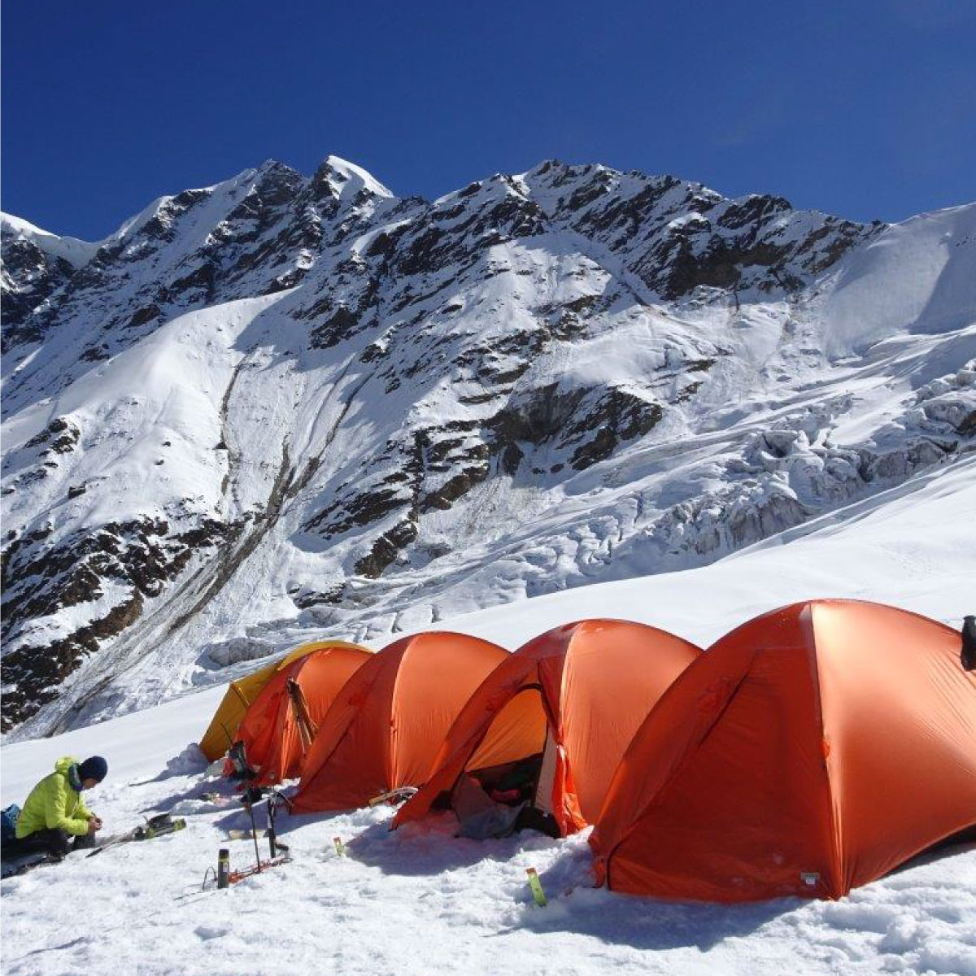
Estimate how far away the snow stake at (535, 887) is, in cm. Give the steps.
Edge pixels: (530, 868), (542, 907)
Real size ≈ 29.3 cm
Apparent size = sqrt((542 - 530)^2 + (907 - 868)^2) = 41 px
Focal length ≈ 810 px
Distance = focal length * real size / apparent size = 810 * 29.3 / 41 = 578.9 cm
